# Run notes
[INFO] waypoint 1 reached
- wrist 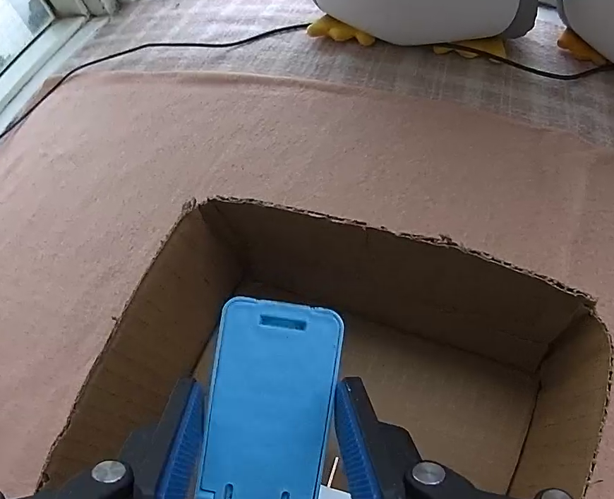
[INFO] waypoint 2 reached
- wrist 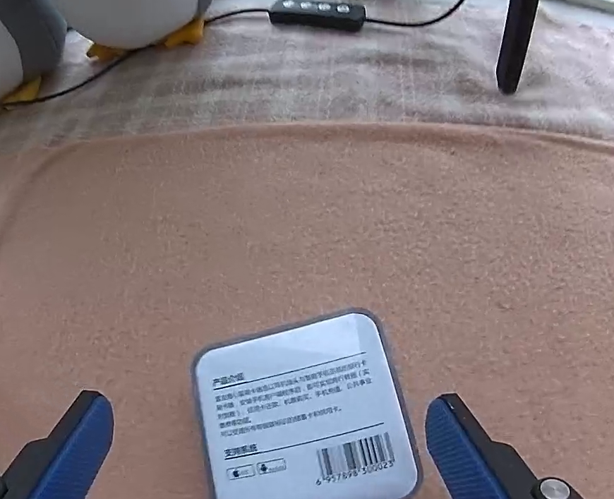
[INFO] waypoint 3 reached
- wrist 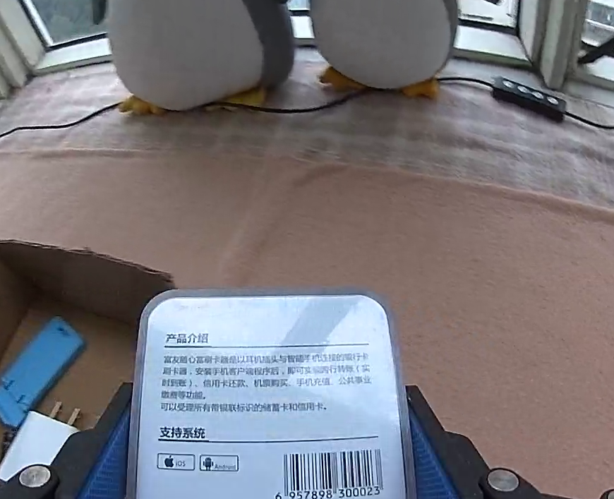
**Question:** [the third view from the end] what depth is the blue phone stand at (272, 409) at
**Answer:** 11.7 cm, roughly.

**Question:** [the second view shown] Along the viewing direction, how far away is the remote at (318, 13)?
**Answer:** Roughly 27.7 cm.

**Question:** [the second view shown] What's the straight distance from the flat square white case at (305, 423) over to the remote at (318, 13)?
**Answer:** About 26.5 cm apart.

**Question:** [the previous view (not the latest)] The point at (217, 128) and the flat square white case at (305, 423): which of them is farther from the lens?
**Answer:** The farther one is the point at (217, 128).

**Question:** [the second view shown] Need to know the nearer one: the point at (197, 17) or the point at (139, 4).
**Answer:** The point at (139, 4) is closer to the camera.

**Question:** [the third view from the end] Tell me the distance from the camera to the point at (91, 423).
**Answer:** 14.6 cm or so.

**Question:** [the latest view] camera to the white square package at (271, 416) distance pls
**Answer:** 9.7 cm from the camera.

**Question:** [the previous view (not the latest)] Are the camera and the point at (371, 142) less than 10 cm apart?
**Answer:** Nope

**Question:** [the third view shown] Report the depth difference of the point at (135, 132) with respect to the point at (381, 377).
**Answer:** It's 28.4 cm farther away.

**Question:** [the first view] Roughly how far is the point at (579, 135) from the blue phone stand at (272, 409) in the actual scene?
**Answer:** Around 25.4 cm, point to point.

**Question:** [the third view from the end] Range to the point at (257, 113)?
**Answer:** The camera is 29.3 cm from the point at (257, 113).

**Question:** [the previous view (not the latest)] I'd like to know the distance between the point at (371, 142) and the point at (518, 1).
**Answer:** 12.7 cm or so.

